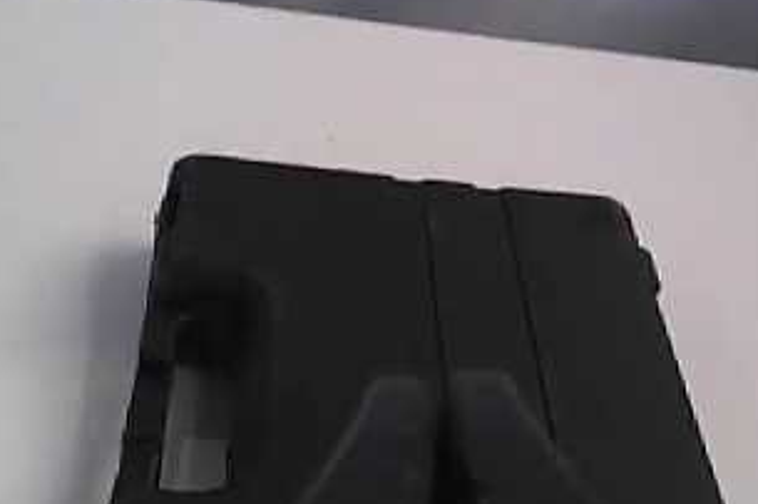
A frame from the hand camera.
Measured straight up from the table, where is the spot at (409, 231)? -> 57 millimetres
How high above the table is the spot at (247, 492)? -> 60 millimetres
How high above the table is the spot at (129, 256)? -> 0 millimetres
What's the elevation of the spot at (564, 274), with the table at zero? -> 56 millimetres
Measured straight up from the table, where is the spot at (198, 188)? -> 57 millimetres
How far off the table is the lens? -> 388 millimetres
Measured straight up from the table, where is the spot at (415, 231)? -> 57 millimetres
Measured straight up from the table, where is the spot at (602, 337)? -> 56 millimetres
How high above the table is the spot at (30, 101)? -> 0 millimetres
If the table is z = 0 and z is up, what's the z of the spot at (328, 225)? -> 58 millimetres
